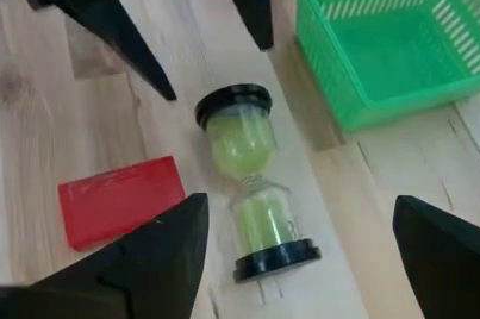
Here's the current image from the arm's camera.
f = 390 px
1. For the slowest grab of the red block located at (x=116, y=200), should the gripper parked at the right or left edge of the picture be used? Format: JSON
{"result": "right"}
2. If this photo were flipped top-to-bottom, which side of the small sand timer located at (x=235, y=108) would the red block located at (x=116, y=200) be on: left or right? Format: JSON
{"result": "left"}
